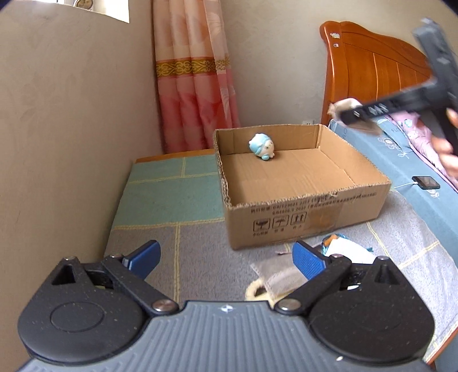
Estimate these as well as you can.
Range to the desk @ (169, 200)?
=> Looks like 35.4 centimetres.
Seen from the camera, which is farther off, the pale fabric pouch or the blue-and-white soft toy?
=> That's the blue-and-white soft toy.
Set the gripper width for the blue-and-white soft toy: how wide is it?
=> About 5.8 centimetres across.
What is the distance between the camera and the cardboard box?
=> Roughly 23.1 centimetres from the viewpoint.
